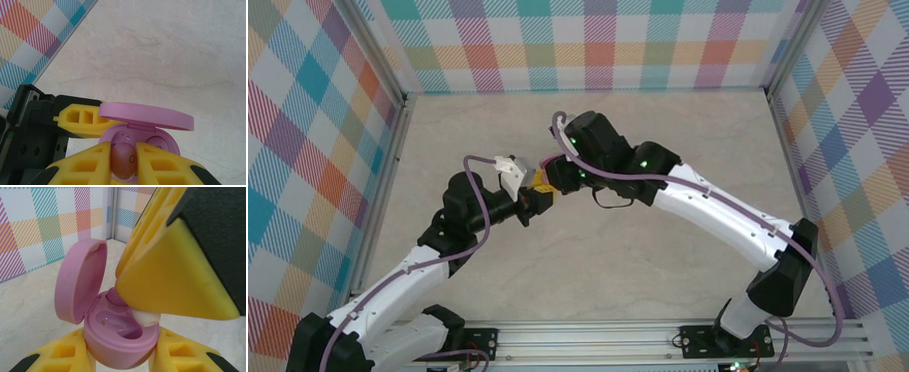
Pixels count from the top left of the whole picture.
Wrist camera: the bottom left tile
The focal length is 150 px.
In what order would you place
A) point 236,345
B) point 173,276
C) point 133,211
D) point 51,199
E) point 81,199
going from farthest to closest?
point 133,211 > point 81,199 > point 51,199 > point 236,345 > point 173,276

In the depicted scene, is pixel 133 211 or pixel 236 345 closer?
pixel 236 345

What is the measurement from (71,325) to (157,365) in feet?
1.156

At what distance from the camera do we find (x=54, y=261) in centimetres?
64.8

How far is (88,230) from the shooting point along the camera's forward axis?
74.8cm

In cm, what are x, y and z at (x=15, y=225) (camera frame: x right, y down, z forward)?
(-33.5, -17.2, 47.4)

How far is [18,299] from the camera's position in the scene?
0.426 metres

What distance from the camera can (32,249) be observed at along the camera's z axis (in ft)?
1.795

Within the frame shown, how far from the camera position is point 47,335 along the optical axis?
0.347 meters

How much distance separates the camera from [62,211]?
0.589 metres

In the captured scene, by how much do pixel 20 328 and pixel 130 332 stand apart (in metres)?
0.381

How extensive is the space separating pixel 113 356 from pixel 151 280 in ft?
0.124

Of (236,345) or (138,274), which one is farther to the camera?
(236,345)

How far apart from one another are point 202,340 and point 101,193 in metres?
0.731

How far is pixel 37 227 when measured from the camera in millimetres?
532

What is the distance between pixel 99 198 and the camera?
2.389 feet

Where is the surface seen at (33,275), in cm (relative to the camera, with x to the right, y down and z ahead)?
(-30.6, -1.5, 52.3)
